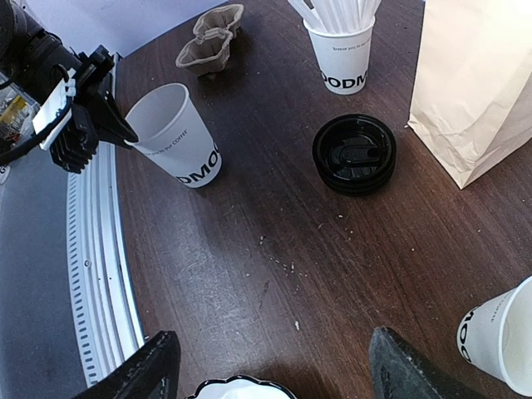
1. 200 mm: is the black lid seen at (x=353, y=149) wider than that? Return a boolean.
False
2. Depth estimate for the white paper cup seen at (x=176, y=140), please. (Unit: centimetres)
Approximately 27.0 cm
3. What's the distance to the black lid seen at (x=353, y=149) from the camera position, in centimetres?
Approximately 30.0 cm
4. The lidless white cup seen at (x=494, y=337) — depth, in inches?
Approximately 5.2 in
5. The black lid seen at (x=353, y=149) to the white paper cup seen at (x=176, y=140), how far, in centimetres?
Approximately 18.9 cm
